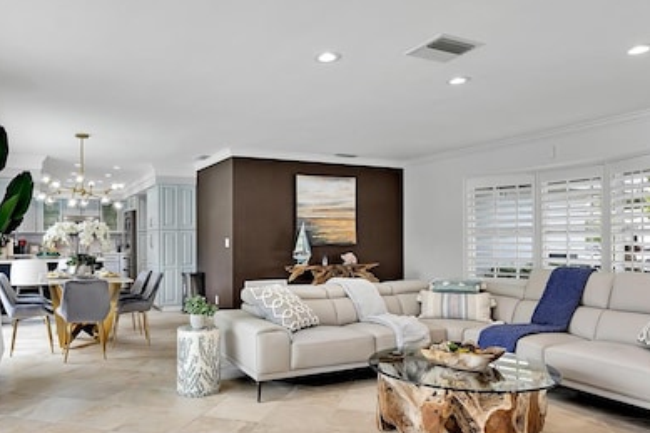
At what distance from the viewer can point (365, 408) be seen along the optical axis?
3.70m

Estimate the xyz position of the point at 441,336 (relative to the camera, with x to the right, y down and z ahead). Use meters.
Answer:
(1.08, 1.14, 4.92)

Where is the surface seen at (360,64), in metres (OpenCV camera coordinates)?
(0.23, -1.09, 3.88)

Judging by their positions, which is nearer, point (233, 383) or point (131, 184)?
point (233, 383)

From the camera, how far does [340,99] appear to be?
15.6 ft

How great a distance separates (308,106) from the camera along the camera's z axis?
4.93 meters

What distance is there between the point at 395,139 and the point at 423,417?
4107 millimetres

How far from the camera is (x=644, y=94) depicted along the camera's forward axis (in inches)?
190

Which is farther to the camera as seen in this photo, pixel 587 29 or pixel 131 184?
pixel 131 184

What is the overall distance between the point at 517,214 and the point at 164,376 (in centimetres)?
465

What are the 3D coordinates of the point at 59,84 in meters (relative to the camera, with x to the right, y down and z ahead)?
(-2.16, -1.07, 4.08)

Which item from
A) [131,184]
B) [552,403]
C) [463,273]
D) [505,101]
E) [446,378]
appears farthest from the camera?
[131,184]

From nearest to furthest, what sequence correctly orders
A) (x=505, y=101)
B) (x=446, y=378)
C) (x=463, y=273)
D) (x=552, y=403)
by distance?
(x=446, y=378) → (x=552, y=403) → (x=505, y=101) → (x=463, y=273)

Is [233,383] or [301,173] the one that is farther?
[301,173]

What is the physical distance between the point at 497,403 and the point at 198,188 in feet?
21.2

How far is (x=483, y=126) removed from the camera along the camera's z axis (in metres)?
5.92

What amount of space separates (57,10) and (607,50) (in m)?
3.47

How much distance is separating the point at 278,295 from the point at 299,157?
3.20m

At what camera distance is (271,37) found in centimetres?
331

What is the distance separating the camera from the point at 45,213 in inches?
413

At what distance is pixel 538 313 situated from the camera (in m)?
4.79

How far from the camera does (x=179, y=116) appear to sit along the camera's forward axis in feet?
17.0

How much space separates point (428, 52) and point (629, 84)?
1937 millimetres
